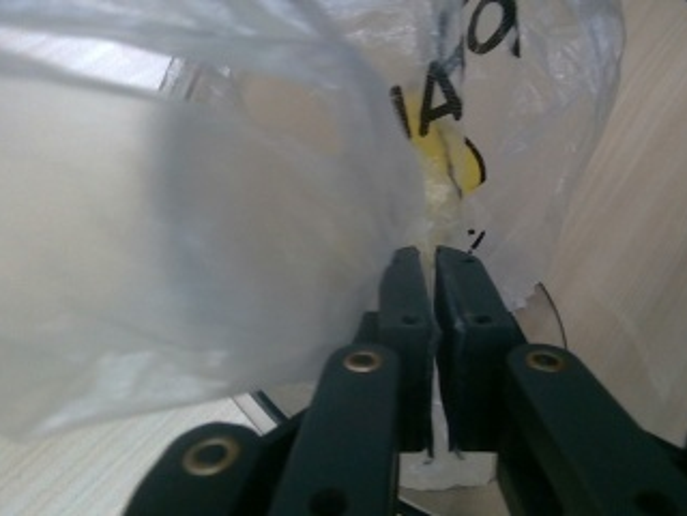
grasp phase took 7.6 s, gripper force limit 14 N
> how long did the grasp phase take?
The grasp phase took 7.6 s.
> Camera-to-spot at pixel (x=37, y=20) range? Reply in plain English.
31.3 centimeters from the camera.
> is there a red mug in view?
No, no red mug.
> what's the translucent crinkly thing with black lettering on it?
It looks like a clear plastic bag.
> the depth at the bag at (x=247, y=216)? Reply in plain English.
Its depth is about 26.7 centimeters.
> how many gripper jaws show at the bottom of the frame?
There are two gripper jaws.
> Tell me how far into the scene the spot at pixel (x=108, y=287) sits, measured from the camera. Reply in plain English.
25.7 centimeters from the camera.
